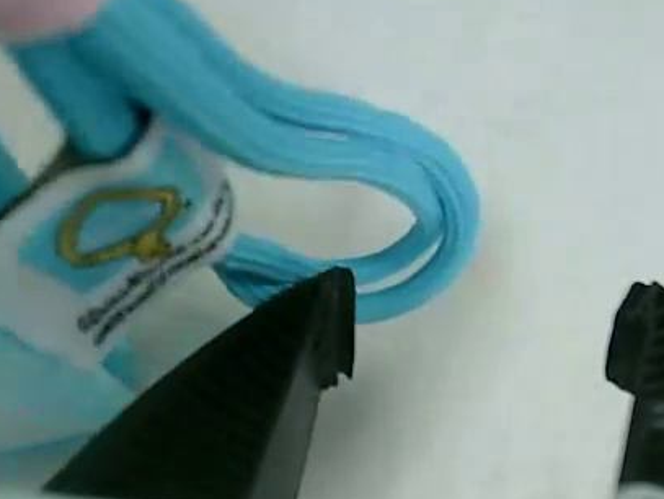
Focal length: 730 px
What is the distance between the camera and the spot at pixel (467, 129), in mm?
193 millimetres
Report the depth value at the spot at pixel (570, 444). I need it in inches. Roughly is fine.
6 inches
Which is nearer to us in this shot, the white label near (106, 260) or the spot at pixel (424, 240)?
the white label near (106, 260)
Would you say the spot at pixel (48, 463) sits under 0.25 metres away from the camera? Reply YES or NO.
YES
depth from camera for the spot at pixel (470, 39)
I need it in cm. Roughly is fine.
20 centimetres
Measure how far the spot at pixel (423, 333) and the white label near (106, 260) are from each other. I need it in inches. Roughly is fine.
3 inches
